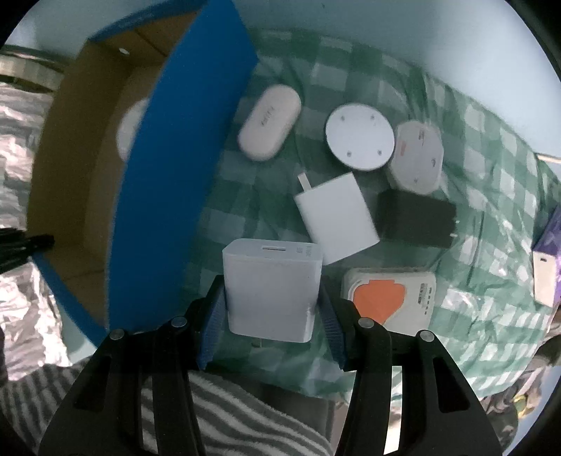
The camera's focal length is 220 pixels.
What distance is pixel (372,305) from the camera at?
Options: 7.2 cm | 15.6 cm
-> 15.6 cm
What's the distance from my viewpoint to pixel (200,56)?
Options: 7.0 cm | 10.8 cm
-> 10.8 cm
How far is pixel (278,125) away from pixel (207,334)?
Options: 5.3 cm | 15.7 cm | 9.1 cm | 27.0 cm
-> 15.7 cm
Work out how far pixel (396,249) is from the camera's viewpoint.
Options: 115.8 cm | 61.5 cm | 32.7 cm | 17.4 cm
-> 17.4 cm
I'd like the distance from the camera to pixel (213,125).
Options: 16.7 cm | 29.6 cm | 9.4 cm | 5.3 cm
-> 16.7 cm
